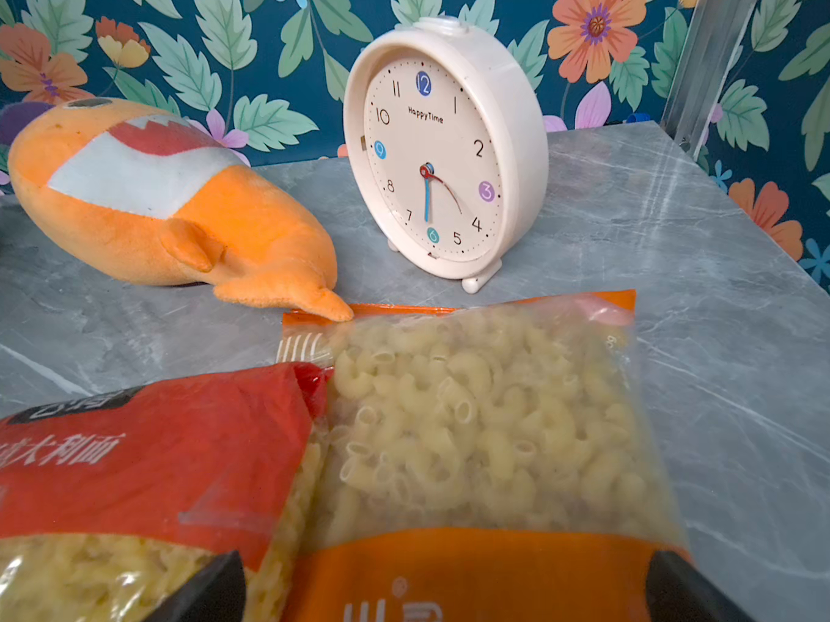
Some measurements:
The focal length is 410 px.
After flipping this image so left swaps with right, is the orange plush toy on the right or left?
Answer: Right.
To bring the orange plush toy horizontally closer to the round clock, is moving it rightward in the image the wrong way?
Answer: No.
